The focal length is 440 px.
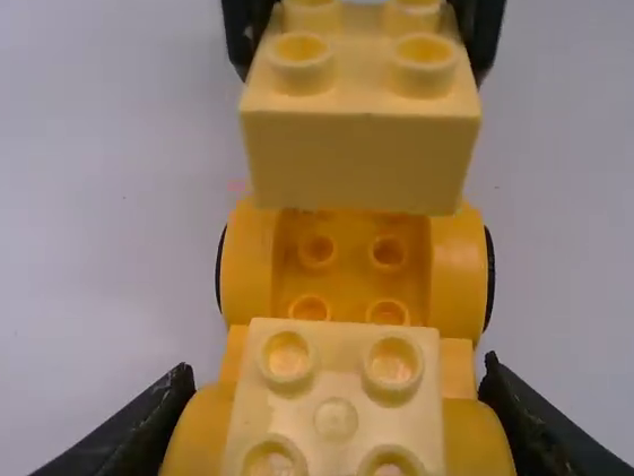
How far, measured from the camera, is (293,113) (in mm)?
60

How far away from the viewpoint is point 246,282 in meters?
0.094

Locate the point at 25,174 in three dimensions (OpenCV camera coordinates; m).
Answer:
(-0.102, -0.022, 0.156)

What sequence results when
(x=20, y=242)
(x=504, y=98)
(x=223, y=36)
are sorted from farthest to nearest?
(x=223, y=36), (x=504, y=98), (x=20, y=242)

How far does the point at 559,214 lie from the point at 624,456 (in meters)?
0.066

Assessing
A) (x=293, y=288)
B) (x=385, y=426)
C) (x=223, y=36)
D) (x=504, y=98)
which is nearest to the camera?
(x=385, y=426)

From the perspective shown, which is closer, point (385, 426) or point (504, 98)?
point (385, 426)

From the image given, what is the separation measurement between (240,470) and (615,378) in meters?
0.092

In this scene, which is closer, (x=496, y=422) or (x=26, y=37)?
(x=496, y=422)

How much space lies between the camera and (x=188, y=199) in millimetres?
144

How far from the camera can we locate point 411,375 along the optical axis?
0.218ft

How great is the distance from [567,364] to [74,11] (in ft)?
0.851

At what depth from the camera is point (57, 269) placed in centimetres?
13.2

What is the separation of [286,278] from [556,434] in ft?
0.190

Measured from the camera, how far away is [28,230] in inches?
5.58

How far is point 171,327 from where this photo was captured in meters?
0.119

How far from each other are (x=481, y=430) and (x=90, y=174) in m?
0.144

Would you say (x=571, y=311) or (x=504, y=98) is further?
(x=504, y=98)

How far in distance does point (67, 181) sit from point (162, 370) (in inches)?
3.20

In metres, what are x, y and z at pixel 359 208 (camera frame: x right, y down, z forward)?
(0.007, -0.005, 0.070)

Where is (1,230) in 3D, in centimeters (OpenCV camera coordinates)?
(-10.1, -0.3, 14.2)

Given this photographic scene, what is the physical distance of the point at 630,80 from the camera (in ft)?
0.539

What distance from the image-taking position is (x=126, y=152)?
15.9 centimetres
